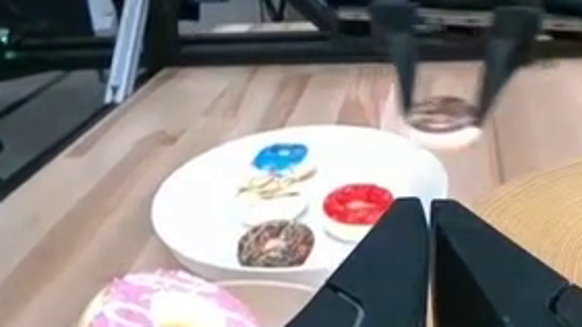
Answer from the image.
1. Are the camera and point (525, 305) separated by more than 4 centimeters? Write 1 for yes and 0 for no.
1
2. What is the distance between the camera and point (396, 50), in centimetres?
43.8
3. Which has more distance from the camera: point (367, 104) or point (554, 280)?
point (367, 104)
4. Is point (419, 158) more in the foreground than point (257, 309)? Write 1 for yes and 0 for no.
0
